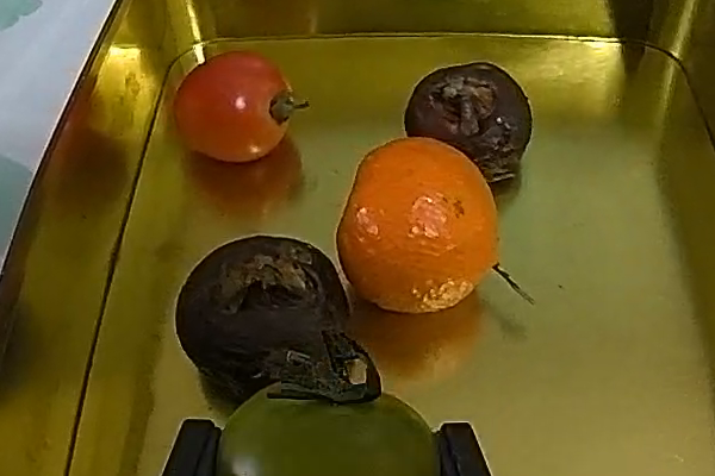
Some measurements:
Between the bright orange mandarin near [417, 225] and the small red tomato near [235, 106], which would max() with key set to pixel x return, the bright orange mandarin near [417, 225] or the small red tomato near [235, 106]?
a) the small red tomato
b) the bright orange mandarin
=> b)
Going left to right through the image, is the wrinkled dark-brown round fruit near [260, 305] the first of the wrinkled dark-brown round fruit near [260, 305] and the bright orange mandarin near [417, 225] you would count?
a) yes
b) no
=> a)
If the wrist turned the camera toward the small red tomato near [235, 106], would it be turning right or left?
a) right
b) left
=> b)
